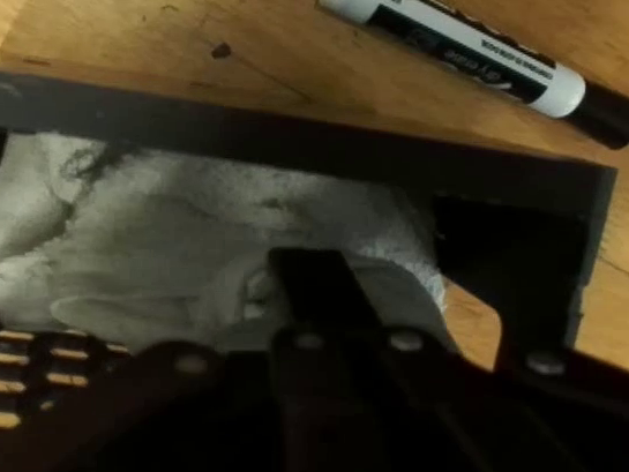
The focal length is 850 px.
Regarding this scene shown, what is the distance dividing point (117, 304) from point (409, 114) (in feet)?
0.481

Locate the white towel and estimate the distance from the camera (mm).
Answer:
(151, 231), 197 mm

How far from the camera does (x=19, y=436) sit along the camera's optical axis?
100 millimetres

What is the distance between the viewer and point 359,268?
0.184m

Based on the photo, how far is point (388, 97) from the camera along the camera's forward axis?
0.300 meters

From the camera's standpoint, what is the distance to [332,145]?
155mm

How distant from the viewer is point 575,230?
0.576 ft

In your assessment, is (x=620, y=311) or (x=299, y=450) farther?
(x=620, y=311)

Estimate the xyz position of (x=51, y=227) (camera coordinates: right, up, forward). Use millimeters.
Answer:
(-66, 2, 207)

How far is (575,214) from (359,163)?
44 mm

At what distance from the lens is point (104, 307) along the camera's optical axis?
0.636 feet

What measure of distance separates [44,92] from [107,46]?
137mm

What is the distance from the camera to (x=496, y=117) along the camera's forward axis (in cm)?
31.2

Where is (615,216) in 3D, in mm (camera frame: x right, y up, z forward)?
(106, 8, 331)

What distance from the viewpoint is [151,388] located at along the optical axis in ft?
0.371

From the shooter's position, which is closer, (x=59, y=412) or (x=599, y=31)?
(x=59, y=412)

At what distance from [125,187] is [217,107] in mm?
61

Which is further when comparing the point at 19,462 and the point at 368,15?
the point at 368,15
